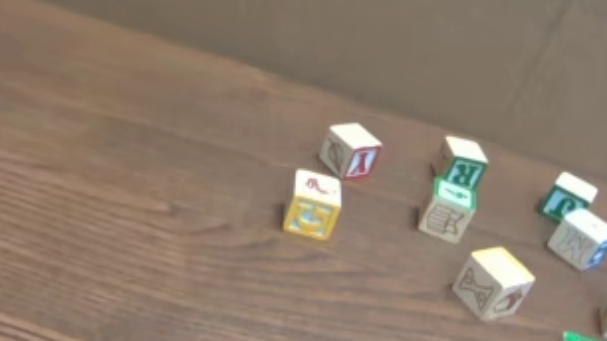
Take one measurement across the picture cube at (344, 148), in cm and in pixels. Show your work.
Physical size: about 4.0 cm
Opposite edges: (326, 139), (374, 163)
Size in the image = sqrt((374 - 326)^2 + (163 - 139)^2) = 54 px
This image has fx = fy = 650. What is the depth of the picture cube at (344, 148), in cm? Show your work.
Distance = focal length * physical size / size in the image = 650 * 4.0 / 54 = 48.1 cm
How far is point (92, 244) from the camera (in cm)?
35.6
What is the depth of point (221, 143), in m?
0.487
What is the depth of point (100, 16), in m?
0.657
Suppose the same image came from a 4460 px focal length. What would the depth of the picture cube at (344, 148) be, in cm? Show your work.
Distance = focal length * physical size / size in the image = 4460 * 4.0 / 54 = 330.4 cm
